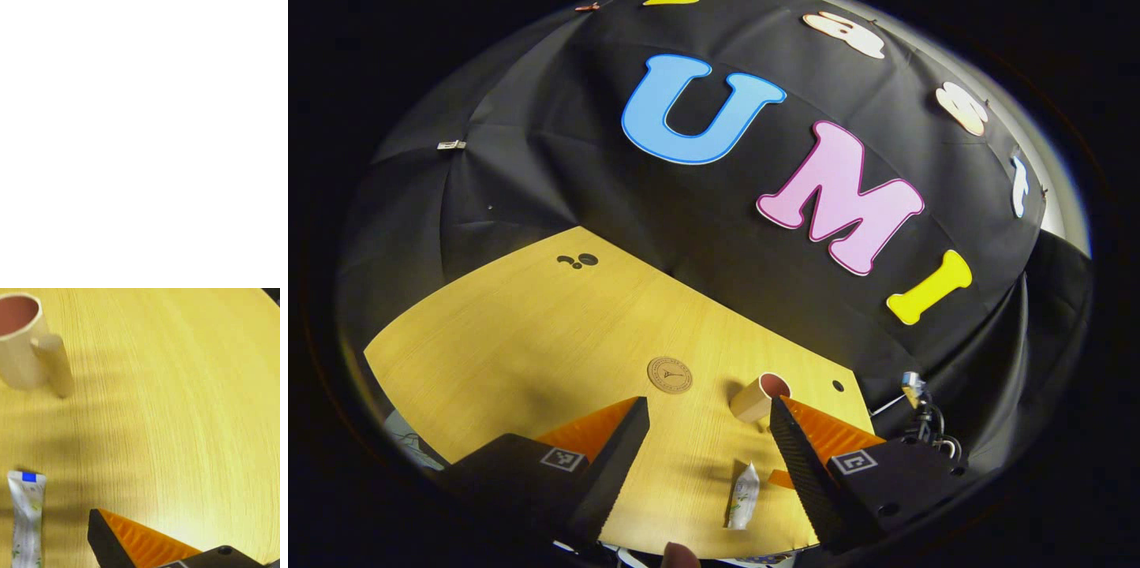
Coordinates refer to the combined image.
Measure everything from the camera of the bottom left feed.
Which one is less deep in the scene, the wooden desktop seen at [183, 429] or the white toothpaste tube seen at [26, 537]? white toothpaste tube
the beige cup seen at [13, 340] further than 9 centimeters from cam yes
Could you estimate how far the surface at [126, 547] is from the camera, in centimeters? 11.1
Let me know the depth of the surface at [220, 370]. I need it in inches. 12.3
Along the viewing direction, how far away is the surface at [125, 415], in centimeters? 26.6
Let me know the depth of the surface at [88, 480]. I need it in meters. 0.233
